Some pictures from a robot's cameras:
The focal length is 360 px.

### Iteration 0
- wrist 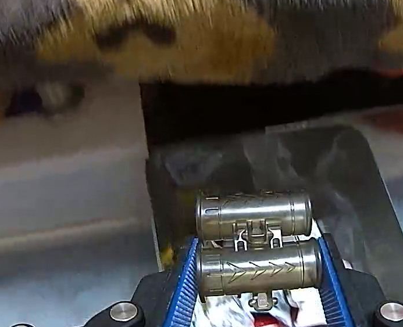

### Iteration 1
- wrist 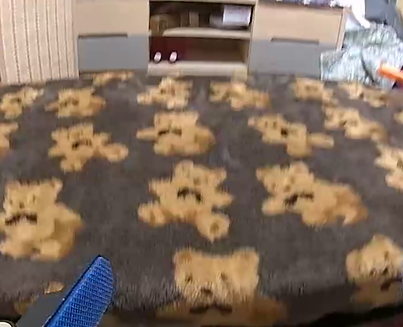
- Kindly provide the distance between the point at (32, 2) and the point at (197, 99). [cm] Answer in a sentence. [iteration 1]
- The Euclidean distance from the point at (32, 2) to the point at (197, 99) measures 67.7 cm.
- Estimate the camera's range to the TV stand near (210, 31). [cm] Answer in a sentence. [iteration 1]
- From where the picture was taken, the TV stand near (210, 31) is about 172.6 cm away.
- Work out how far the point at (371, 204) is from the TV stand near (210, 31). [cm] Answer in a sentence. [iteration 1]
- The point at (371, 204) and the TV stand near (210, 31) are 151.9 cm apart.
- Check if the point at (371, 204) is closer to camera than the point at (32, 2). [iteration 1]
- Yep.
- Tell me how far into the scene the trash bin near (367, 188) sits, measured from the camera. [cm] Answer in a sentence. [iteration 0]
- The estimated depth of the trash bin near (367, 188) from the camera is 28.0 cm.
